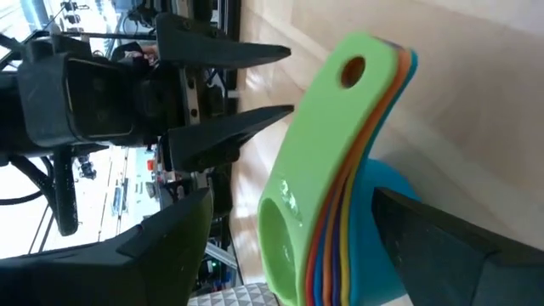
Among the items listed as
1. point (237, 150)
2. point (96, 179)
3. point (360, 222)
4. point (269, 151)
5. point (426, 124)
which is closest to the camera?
point (360, 222)

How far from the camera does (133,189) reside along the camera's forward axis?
3869 mm

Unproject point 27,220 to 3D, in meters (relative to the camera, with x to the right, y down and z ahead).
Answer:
(-2.776, 0.775, 3.083)

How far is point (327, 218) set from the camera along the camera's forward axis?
8.6 cm

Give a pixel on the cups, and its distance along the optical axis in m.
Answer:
(341, 170), 0.082 m

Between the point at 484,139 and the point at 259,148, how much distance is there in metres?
0.310

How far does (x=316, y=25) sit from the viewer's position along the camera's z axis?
0.710 ft

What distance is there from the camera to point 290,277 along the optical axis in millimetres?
118

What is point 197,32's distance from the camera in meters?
0.178

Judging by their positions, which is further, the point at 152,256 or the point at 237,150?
the point at 237,150

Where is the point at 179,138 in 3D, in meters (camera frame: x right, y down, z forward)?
(-0.057, -0.009, 0.170)

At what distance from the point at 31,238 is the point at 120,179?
1145mm

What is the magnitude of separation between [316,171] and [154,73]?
0.143 meters

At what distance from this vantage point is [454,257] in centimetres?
6.8

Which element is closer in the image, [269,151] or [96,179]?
[269,151]

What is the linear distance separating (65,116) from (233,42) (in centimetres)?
9.9

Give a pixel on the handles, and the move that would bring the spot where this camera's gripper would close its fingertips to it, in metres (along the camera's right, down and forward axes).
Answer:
(361, 93), offset (0.015, -0.035, -0.032)

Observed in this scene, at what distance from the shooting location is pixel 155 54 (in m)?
0.185

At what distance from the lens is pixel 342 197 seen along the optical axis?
3.36 inches
